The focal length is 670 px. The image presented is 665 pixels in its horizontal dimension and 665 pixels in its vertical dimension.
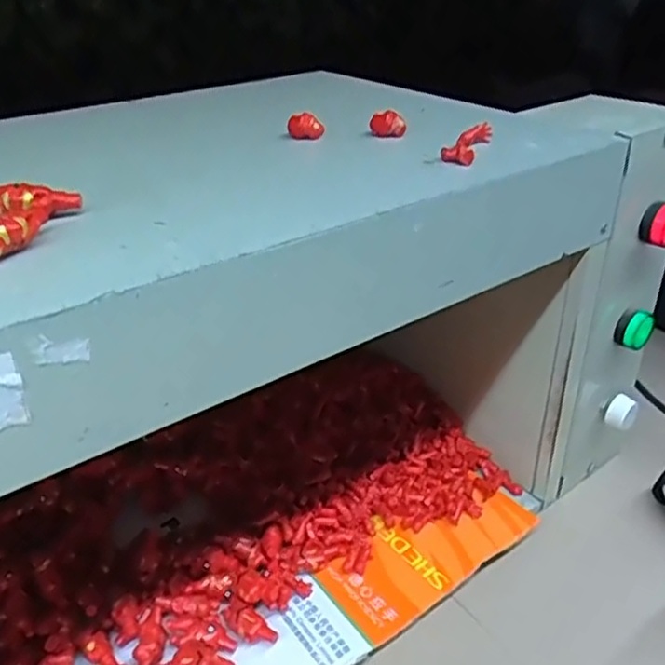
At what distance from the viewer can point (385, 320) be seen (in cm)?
32.4

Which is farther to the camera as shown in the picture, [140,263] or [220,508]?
[220,508]

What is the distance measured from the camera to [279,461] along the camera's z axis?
1.685ft

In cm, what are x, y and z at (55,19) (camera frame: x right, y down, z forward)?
(-63.5, -71.8, 154.2)

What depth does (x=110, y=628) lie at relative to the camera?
0.411 metres

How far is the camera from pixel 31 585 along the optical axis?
416mm

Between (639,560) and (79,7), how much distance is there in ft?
5.341

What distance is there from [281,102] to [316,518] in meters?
0.328

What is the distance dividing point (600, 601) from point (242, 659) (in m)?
0.239

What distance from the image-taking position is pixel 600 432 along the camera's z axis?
0.550 metres

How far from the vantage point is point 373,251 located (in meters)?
0.297

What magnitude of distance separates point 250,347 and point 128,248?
0.061m

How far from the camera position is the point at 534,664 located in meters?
0.415

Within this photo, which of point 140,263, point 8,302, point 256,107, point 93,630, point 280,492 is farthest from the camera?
point 256,107

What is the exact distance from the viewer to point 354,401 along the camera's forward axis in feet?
1.879

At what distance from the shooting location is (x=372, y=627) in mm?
421

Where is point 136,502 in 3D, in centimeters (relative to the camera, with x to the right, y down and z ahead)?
(-14.7, 12.7, 50.3)

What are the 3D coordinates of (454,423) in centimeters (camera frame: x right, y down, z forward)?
(9.9, 7.4, 55.1)

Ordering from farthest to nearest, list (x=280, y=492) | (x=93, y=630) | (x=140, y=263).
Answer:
1. (x=280, y=492)
2. (x=93, y=630)
3. (x=140, y=263)

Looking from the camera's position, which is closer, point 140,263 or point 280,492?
point 140,263

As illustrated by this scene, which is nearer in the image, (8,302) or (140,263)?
(8,302)

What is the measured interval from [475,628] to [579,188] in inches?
10.96

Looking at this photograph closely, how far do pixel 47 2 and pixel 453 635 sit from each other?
162.7 centimetres
